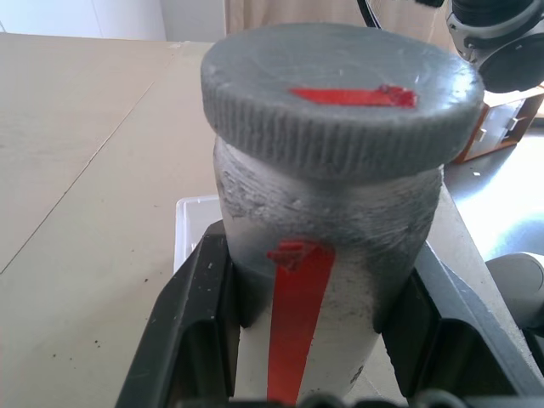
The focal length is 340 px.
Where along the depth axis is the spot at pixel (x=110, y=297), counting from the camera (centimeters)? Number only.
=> 24.6
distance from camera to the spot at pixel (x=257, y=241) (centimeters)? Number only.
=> 6.0
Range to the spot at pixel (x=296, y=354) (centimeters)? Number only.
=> 7.4
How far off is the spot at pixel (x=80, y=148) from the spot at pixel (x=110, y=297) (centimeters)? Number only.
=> 22.2
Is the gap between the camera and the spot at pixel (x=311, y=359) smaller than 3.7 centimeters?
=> No
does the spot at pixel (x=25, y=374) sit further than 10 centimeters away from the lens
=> Yes
